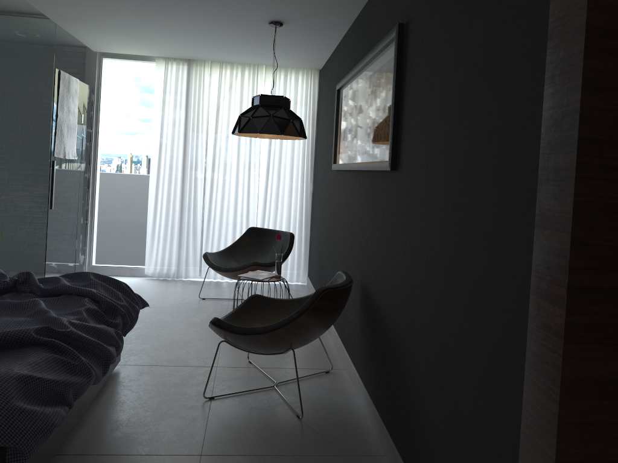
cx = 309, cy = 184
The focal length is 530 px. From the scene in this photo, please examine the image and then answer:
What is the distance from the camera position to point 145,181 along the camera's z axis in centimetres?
610

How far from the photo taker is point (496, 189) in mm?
1540

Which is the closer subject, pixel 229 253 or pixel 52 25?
pixel 52 25

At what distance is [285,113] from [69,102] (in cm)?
238

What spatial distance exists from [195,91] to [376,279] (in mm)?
3849

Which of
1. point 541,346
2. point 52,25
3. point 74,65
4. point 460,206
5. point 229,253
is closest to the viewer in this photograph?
point 541,346

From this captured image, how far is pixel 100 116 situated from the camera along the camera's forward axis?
6.00 meters

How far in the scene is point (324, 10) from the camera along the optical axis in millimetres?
3858

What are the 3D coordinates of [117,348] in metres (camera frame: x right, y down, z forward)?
(-0.94, 0.81, 2.63)

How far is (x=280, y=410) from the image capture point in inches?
114

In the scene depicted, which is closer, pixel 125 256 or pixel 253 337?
pixel 253 337

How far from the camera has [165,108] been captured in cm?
598

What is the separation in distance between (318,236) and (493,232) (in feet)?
13.0

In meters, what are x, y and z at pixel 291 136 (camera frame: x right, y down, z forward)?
(-0.15, -0.40, 4.50)

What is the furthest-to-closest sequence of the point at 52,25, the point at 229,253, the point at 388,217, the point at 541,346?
the point at 229,253
the point at 52,25
the point at 388,217
the point at 541,346

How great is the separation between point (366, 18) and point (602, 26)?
9.56ft

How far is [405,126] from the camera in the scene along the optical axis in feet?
8.26

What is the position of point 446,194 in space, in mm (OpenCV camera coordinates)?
(499, 38, 1938)

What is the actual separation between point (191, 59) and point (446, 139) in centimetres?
457

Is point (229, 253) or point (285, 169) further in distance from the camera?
point (285, 169)

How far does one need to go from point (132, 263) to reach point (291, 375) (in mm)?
3327

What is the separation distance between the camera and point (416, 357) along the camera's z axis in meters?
2.16

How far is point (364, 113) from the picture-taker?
135 inches
